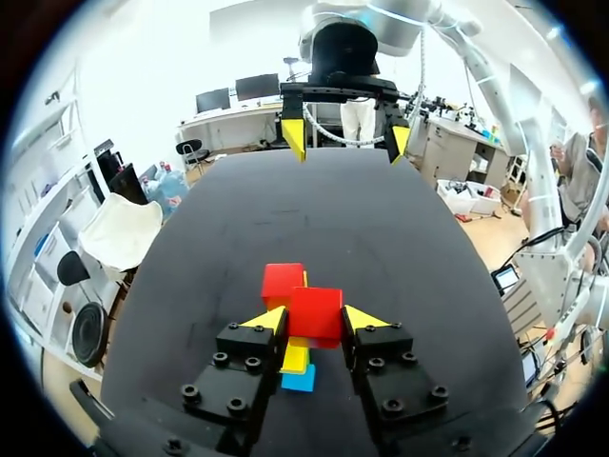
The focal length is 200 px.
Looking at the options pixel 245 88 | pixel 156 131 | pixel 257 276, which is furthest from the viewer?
pixel 245 88

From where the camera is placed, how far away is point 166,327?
0.698ft

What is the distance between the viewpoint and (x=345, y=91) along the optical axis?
184mm

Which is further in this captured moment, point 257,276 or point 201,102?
point 201,102

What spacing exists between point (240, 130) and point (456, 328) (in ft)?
11.346

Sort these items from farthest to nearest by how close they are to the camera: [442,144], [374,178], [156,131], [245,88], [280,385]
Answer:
[245,88] > [156,131] > [442,144] > [374,178] > [280,385]

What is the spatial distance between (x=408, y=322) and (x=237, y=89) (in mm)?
3191

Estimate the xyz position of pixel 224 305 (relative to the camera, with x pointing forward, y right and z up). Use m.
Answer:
(0.252, -0.128, -0.103)

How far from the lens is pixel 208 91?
86.73 inches

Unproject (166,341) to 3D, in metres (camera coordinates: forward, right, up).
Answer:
(0.198, -0.210, -0.155)

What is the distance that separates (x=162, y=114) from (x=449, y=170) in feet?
11.308

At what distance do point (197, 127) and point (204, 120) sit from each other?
2.521ft

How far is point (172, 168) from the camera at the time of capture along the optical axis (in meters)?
1.572

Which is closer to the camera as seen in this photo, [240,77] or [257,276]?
[257,276]

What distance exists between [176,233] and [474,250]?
0.623 metres

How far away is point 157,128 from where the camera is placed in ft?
5.510

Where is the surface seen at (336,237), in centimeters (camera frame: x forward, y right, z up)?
(34.6, 3.9, -0.8)

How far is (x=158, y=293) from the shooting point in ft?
0.833

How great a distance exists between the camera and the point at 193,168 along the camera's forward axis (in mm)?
2527

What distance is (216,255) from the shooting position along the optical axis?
12.54 inches

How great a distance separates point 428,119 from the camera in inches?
62.23

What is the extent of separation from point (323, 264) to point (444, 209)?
0.329 metres
